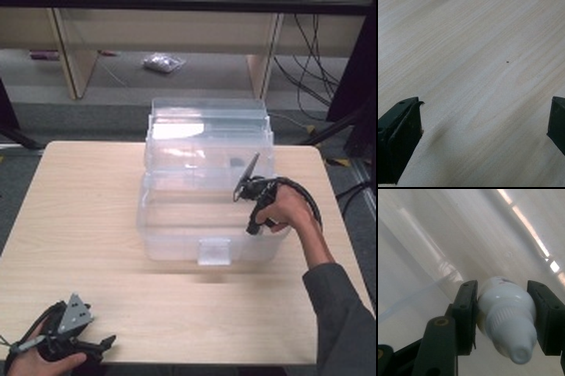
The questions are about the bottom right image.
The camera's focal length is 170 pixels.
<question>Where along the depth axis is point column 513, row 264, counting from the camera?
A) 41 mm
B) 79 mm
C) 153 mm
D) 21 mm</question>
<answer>C</answer>
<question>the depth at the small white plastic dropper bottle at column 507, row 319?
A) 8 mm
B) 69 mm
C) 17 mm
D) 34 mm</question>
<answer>B</answer>
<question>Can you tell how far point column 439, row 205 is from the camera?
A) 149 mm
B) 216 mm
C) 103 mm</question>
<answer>A</answer>
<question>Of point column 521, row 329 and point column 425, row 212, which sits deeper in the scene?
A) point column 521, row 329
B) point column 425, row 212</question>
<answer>B</answer>
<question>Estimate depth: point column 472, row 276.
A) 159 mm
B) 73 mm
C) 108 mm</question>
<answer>A</answer>
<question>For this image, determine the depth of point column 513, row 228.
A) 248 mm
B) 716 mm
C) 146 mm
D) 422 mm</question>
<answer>C</answer>
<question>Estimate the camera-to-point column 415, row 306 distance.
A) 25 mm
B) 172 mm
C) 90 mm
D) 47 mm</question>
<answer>B</answer>
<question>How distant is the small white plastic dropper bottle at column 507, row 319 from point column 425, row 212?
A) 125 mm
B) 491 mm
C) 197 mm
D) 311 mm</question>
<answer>A</answer>
